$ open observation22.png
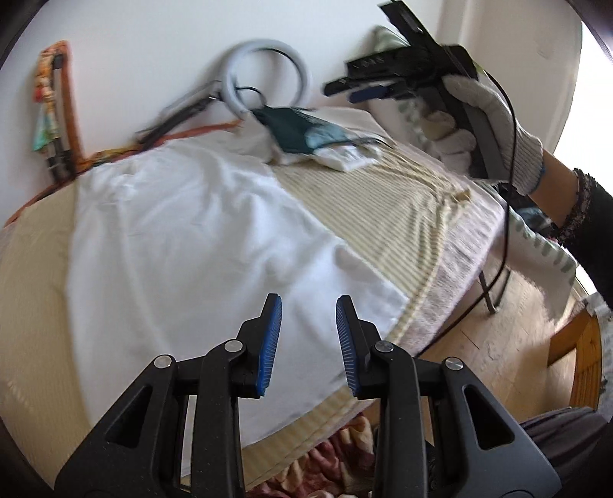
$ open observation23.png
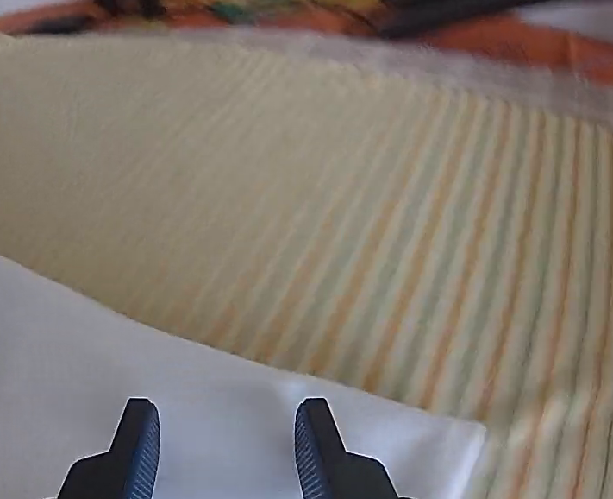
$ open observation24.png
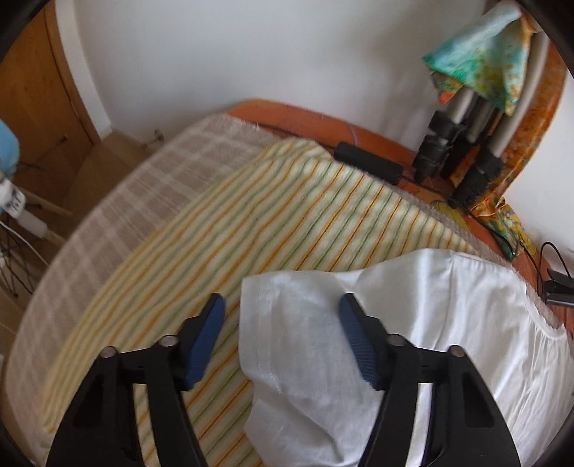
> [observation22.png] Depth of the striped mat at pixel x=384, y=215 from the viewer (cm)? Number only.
31.6
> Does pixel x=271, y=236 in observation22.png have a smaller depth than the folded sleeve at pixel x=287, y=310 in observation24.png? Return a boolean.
false
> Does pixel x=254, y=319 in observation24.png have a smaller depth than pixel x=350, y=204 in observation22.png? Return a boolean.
true
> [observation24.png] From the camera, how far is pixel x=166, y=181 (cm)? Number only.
18.0
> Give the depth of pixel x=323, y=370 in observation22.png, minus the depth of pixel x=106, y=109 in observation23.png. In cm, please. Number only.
-12.2
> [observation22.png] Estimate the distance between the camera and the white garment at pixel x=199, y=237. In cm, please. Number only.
23.6
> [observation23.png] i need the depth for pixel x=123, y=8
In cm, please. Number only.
38.4
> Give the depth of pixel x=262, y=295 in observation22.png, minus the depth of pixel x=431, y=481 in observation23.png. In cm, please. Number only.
7.0
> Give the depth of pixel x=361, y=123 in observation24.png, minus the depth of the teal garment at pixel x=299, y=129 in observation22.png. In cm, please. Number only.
-14.2
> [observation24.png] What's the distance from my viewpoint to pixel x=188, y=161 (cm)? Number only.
19.3
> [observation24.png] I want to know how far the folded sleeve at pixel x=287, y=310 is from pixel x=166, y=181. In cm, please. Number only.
16.0
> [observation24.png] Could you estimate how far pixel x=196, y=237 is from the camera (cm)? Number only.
14.5
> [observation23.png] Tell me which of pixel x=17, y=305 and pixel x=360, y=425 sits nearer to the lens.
pixel x=360, y=425
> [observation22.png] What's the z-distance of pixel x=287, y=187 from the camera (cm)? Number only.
32.8
